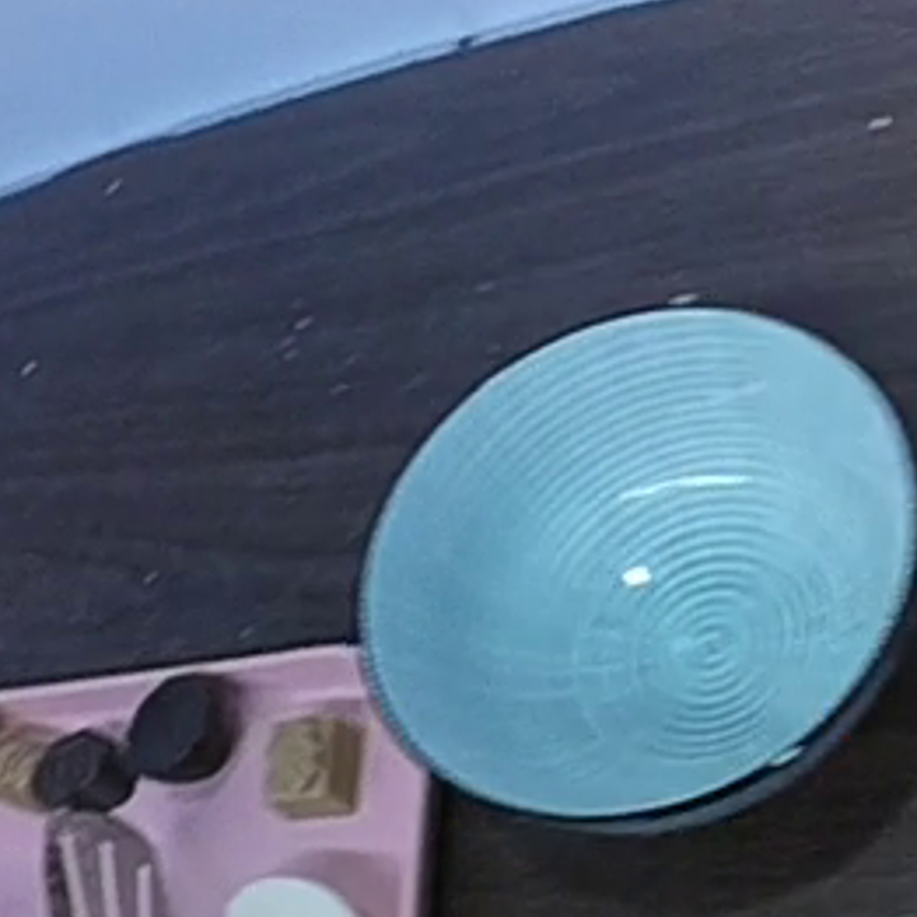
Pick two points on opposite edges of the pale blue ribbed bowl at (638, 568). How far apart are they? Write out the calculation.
True size: about 10.9 cm
Edge pixels: (379, 695), (901, 434)
Size in pixels = sqrt((901 - 379)^2 + (695 - 434)^2) = 584 px
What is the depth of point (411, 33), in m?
0.497
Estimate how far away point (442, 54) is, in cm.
47.3
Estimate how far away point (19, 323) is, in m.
0.482
